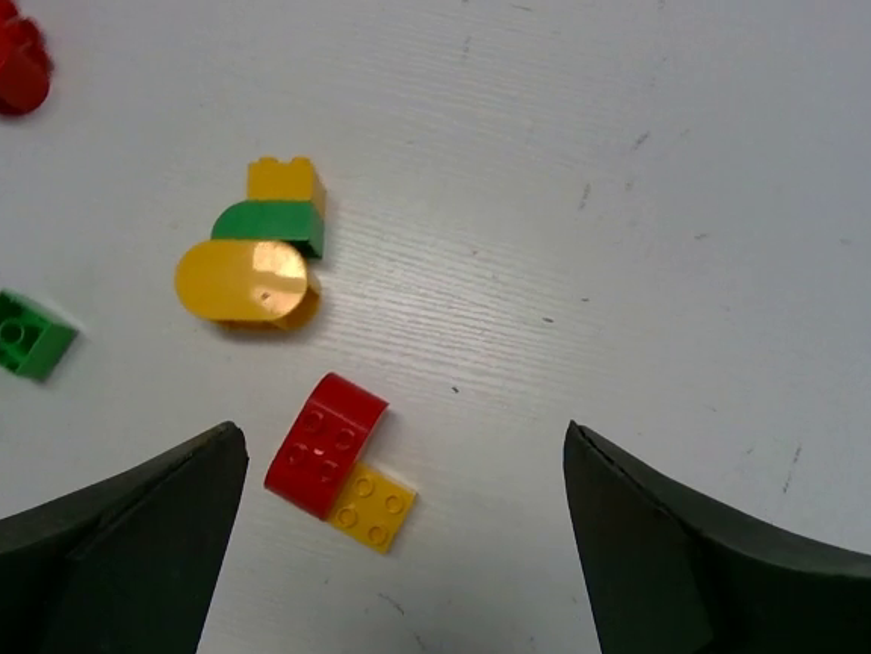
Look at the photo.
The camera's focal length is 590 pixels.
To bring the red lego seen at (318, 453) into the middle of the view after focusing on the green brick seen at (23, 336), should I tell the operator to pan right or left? Right
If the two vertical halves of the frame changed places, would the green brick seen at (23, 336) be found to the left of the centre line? No
